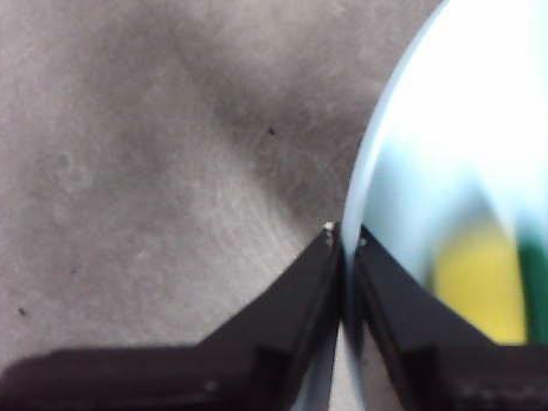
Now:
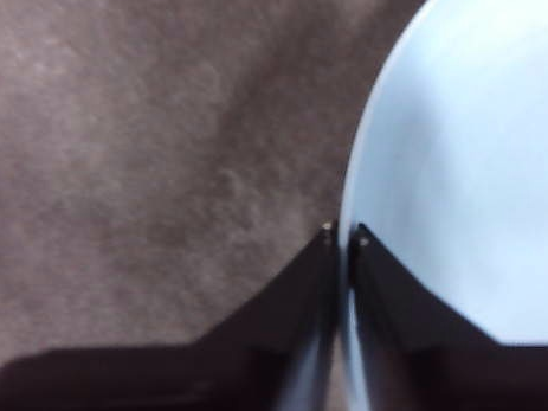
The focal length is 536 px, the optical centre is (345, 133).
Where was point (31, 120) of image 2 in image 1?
out of view
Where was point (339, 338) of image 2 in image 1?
on the gripper
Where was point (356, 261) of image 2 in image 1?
on the gripper
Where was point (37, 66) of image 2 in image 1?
out of view
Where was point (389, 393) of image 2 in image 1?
on the gripper
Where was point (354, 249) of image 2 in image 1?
on the gripper
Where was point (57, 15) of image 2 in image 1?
out of view
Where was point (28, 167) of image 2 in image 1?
out of view
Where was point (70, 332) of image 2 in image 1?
out of view
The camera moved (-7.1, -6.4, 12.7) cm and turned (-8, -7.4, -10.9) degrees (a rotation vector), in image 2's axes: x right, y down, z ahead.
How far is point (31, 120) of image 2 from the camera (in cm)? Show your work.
In image 1: out of view, so can't triangulate
Estimated depth ≈ 16.9 cm
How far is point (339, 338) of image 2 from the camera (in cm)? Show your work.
In image 1: it moves with the camera, so can't triangulate
Estimated depth ≈ 13.1 cm
